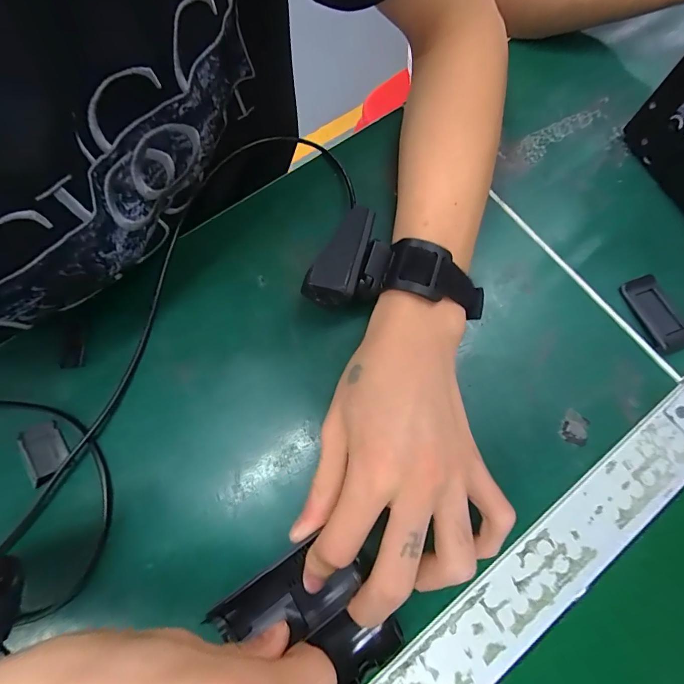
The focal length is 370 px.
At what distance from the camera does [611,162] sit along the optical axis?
0.903 feet

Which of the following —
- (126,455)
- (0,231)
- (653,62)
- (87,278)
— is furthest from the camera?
(653,62)

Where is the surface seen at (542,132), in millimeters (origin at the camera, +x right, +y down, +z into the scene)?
(170, -177, 287)

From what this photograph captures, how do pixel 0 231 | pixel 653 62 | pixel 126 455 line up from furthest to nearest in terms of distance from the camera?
1. pixel 653 62
2. pixel 126 455
3. pixel 0 231

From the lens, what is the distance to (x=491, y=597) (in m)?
0.216

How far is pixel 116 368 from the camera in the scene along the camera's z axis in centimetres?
25.8

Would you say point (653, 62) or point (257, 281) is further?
point (653, 62)

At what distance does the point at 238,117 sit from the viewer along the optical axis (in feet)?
0.906

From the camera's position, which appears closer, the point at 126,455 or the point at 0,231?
the point at 0,231

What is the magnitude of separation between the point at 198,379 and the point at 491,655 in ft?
0.784

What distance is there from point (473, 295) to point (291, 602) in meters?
0.203

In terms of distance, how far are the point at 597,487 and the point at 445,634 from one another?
0.124 metres

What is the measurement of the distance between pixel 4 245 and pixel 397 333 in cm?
17.9

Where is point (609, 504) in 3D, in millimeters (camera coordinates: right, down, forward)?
(164, 98, 222)

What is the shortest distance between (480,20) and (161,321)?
0.296 m

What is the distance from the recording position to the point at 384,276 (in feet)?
0.739

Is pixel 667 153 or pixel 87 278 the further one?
pixel 667 153

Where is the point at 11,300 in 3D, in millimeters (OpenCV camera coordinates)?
(-157, -21, 186)

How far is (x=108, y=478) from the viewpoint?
0.801ft

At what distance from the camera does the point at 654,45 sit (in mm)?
322

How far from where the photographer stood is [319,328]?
0.850 feet

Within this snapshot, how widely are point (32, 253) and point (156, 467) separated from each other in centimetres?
14.5

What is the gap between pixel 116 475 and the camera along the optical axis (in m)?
0.245
